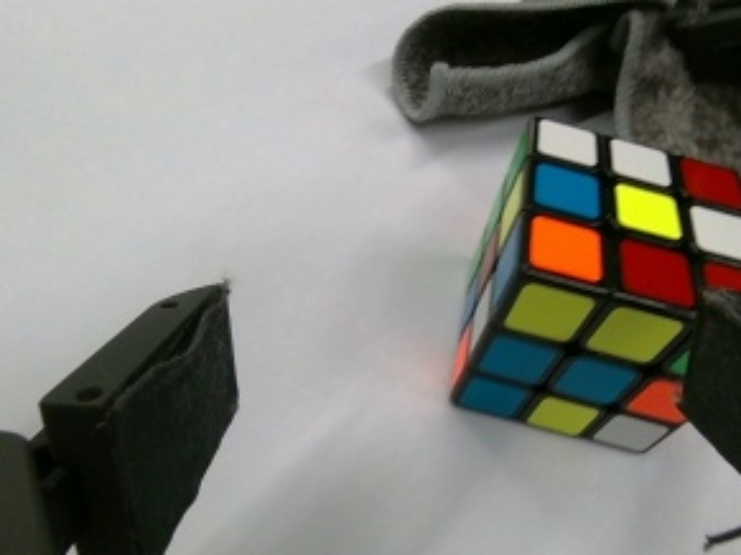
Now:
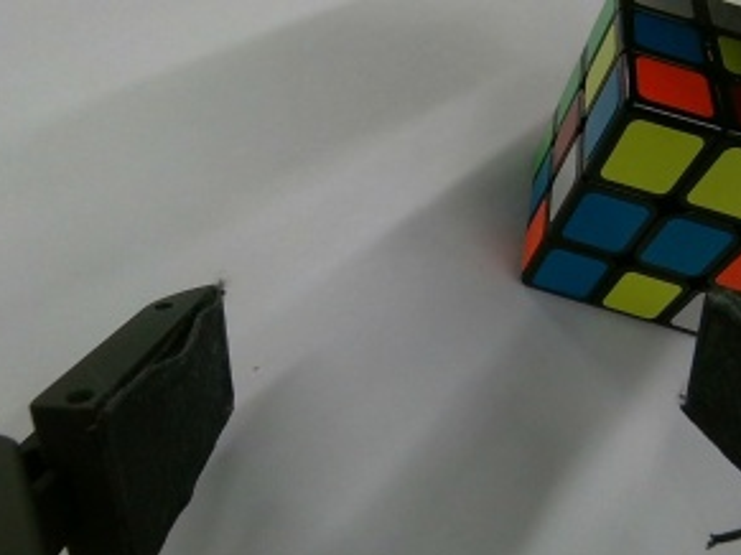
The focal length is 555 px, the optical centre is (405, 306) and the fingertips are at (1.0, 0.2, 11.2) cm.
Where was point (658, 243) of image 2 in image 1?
[568, 377]
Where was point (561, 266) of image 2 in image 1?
[484, 390]
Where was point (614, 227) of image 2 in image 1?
[527, 364]
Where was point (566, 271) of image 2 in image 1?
[490, 394]
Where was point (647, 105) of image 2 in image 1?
[539, 272]
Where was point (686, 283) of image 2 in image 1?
[601, 408]
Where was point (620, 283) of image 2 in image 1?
[541, 406]
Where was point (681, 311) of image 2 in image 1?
[602, 429]
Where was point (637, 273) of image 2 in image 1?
[555, 399]
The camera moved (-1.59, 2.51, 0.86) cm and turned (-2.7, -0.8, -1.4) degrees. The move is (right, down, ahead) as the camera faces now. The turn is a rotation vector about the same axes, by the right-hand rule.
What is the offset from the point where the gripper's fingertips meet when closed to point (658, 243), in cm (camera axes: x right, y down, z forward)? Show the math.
Same point in image 1: (568, 377)
Lens distortion: small
Without the rotation = (568, 377) rotated by (2.7, 0.8, 1.4) degrees = (574, 355)
Disparity in y = 355 − 243 = 112 px
Pixels from centre = 355 − 306 = 49 px
Depth = (focal length × move down − pixels from centre × move ahead) / disparity = (555 × 2.51 − 49 × 0.86) / 112 = (1393.05 − 42.14) / 112 = 1350.91 / 112 = 12.1 cm
Right of the camera = (x − centre x) × depth / focal length = (658 − 405) × 12.1 / 555 = 5.5 cm
Down from the camera = (y − centre y) × depth / focal length = (243 − 306) × 12.1 / 555 = -1.4 cm
Offset = (right, down, depth) − fingertips = (5.5, -1.4, 12.1) − (1.0, 0.2, 11.2) = (4.5, -1.6, 0.9) cm
Would closing now pinch that exact spot? maybe
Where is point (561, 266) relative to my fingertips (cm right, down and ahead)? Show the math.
Same point in image 1: (484, 390)
Lens distortion: small
Without the rotation = (484, 390) rotated by (2.7, 0.8, 1.4) degrees = (490, 366)
Disparity in y = 366 − 266 = 100 px
Pixels from centre = 366 − 306 = 60 px
Depth = (focal length × move down − pixels from centre × move ahead) / disparity = (555 × 2.51 − 60 × 0.86) / 100 = (1393.05 − 51.6) / 100 = 1341.45 / 100 = 13.4 cm
Right of the camera = (x − centre x) × depth / focal length = (561 − 405) × 13.4 / 555 = 3.8 cm
Down from the camera = (y − centre y) × depth / focal length = (266 − 306) × 13.4 / 555 = -1.0 cm
Offset = (right, down, depth) − fingertips = (3.8, -1.0, 13.4) − (1.0, 0.2, 11.2) = (2.8, -1.2, 2.2) cm
Would closing now pinch that exact spot? no
